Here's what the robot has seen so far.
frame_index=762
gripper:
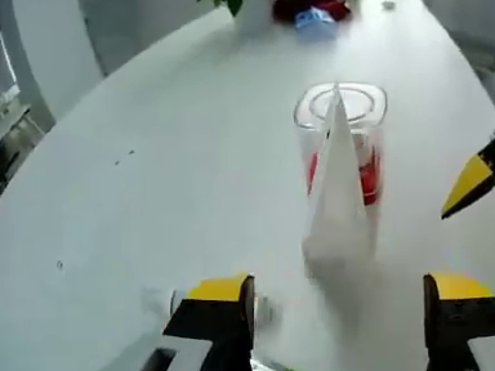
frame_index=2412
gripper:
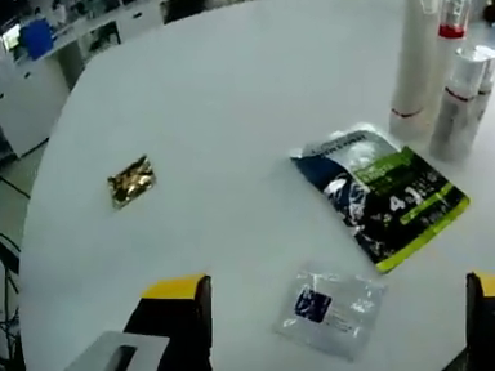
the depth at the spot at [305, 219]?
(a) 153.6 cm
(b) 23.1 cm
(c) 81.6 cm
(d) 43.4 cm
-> (b)
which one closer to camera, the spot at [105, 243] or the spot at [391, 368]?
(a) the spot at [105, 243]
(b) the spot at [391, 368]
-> (b)
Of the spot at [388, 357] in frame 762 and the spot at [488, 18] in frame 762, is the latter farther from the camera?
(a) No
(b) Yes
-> (b)
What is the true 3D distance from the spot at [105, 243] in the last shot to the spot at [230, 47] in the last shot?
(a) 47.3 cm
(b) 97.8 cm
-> (a)
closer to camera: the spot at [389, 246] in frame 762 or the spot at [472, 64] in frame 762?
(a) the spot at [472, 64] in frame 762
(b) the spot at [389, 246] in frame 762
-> (b)
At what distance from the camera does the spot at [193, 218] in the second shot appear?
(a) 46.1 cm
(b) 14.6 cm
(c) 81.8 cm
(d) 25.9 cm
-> (d)
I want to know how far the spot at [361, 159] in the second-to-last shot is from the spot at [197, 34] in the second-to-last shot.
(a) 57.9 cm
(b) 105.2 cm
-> (b)
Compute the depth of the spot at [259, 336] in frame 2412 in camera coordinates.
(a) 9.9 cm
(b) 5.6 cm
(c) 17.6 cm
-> (c)
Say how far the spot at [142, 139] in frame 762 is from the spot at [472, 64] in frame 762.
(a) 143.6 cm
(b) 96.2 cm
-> (a)
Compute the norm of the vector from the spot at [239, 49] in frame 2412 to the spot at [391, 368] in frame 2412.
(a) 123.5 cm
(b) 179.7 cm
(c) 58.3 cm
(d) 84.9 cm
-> (c)
